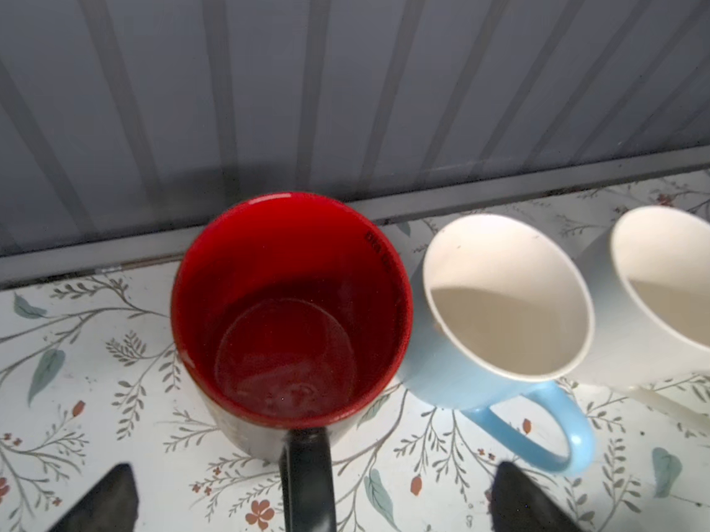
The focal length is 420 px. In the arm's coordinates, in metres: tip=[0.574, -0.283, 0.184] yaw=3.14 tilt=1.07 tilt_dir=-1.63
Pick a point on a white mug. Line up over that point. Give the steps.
White mug: at (678, 288)
Spot straight below the gripper: (293, 511)
Gap right in the picture ≈ 0.229 m
Gap up in the picture ≈ 0.108 m
Picture right, in the arm's axes = (cos(yaw), sin(yaw)) = (cos(3.14), sin(3.14)) = (-1.000, 0.002)
Picture up, in the arm's axes = (-sin(yaw), cos(yaw)) = (-0.002, -1.000)
Move = gap right × picture right + gap up × picture up = 0.229 × (-1.000, 0.002) + 0.108 × (-0.002, -1.000) = (-0.229, -0.108) m
Target = tip + move = (0.574, -0.283) + (-0.229, -0.108) = (0.345, -0.391) m
Length of the move = √((-0.229)² + (-0.108)²) = 0.253 m
Already lined up (within 0.02 m)? 0.253 ≥ 0.02, so no
